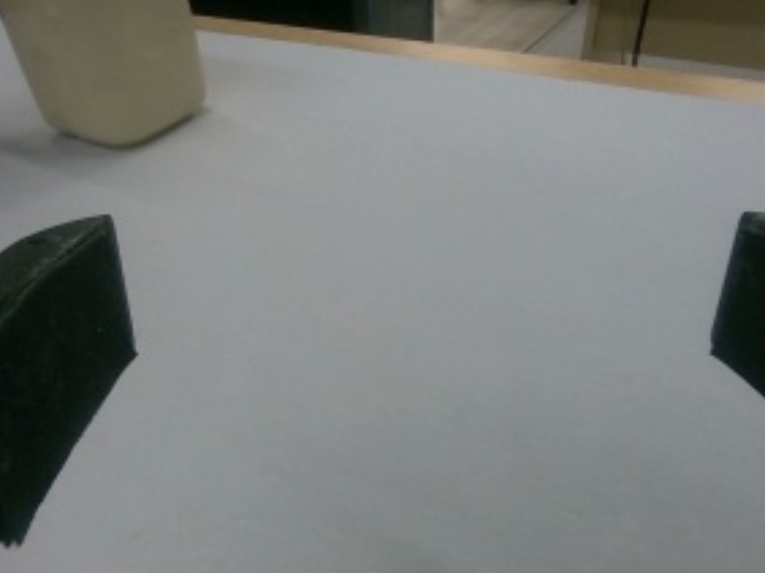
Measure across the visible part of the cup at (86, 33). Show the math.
Physical span ~ 9.5 cm
Endpoints: (17, 51), (188, 8)
Span in the image = sqrt((188 - 17)**2 + (51 - 8)**2) = 176 px
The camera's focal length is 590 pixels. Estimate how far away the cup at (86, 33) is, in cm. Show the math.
Depth = focal length * physical span / span in the image = 590 * 9.5 / 176 = 31.8 cm
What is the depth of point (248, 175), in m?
0.31
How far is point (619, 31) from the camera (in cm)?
144.5
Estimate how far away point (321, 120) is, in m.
0.36
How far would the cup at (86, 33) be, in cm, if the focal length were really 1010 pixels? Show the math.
Depth = focal length * physical span / span in the image = 1010 * 9.5 / 176 = 54.5 cm
